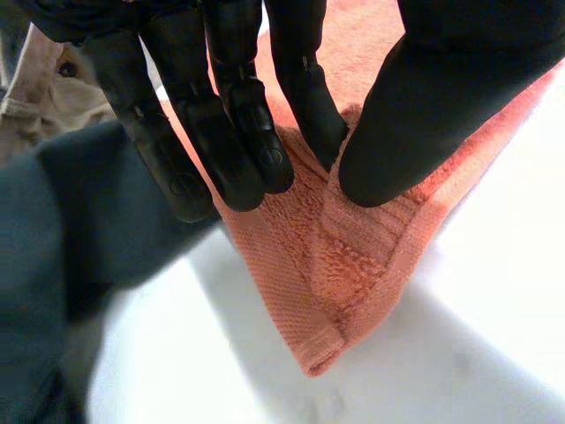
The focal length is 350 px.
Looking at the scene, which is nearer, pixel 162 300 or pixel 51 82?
pixel 162 300

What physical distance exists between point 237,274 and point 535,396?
0.444 feet

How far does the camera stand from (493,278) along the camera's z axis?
0.469 ft

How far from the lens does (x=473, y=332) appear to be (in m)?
0.14

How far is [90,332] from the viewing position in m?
0.20

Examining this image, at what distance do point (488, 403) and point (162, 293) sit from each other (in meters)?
0.16

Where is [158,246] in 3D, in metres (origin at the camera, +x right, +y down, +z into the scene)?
(-0.071, 0.018, 0.196)

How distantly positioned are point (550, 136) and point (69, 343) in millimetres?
275

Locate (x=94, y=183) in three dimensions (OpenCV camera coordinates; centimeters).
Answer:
(-9.1, -1.5, 16.6)

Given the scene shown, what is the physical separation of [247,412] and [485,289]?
0.12 metres

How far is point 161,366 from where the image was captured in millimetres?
175

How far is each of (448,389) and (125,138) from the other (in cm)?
17.9

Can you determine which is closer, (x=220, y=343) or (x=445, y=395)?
(x=445, y=395)

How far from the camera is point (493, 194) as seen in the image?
15.9cm

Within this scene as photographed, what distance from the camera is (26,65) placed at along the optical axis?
0.28 meters

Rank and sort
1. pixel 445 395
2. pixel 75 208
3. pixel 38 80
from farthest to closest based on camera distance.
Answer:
1. pixel 38 80
2. pixel 75 208
3. pixel 445 395

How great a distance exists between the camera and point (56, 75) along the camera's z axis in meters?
0.36

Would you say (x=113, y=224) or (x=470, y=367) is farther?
(x=113, y=224)

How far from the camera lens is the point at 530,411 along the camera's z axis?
12.1cm

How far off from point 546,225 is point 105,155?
0.661 feet

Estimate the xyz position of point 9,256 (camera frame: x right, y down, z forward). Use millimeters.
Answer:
(-117, 18, 146)

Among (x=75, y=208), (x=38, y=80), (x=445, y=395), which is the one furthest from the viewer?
(x=38, y=80)

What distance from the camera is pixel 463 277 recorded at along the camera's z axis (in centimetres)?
14.7
